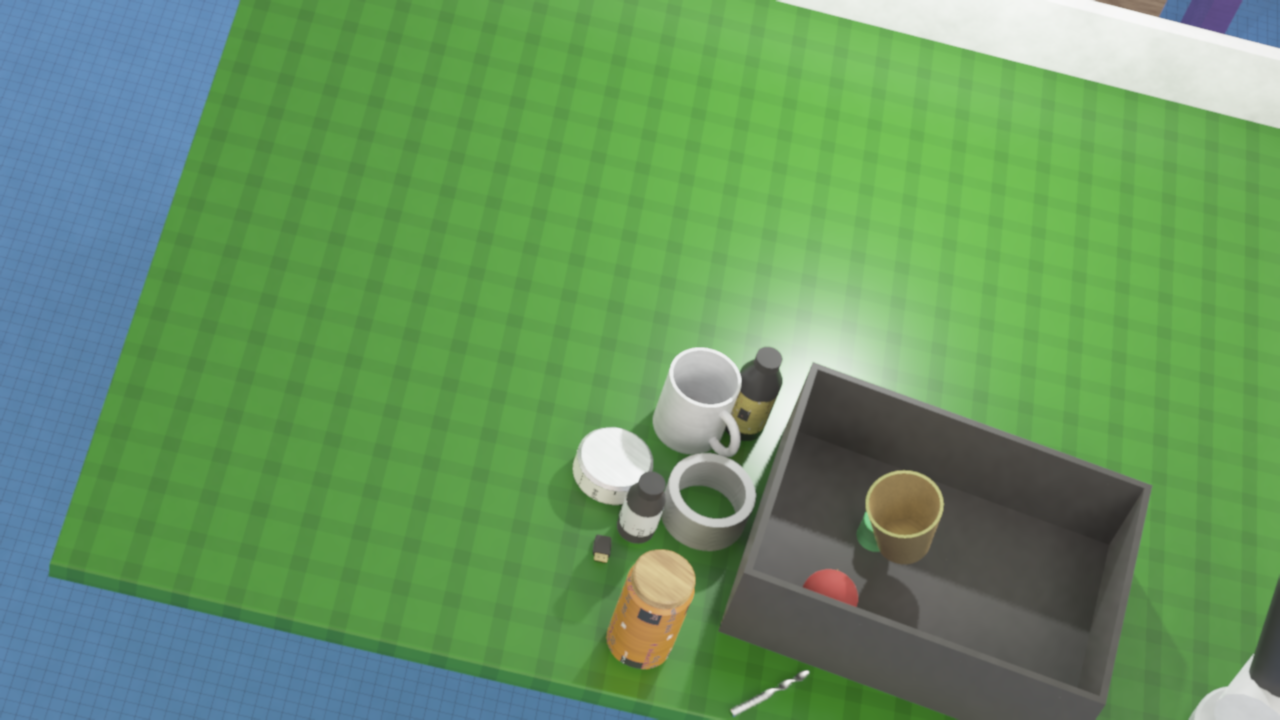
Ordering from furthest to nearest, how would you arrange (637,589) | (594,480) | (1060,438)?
(1060,438), (594,480), (637,589)

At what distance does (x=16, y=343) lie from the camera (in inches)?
153.34

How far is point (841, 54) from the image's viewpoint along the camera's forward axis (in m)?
3.516

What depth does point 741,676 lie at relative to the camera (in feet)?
9.616

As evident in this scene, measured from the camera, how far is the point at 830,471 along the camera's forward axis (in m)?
3.113

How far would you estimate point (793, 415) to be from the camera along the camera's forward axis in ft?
9.970

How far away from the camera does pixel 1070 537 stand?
3126 millimetres

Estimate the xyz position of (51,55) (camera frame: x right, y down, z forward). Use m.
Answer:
(-0.904, -0.468, 4.223)

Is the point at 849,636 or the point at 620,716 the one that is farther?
the point at 620,716

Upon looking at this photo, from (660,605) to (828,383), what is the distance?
386 millimetres

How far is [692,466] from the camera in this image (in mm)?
3028

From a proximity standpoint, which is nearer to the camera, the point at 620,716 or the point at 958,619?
the point at 958,619

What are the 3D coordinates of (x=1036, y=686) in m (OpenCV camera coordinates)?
(0.413, 0.340, 2.868)

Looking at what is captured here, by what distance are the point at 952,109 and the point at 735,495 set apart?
71.1 cm

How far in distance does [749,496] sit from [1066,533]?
386 mm

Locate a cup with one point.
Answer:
(904, 515)

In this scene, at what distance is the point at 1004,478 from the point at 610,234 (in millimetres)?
552

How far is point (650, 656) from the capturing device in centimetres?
288.5

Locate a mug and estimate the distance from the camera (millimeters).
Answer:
[698,403], 3019 millimeters
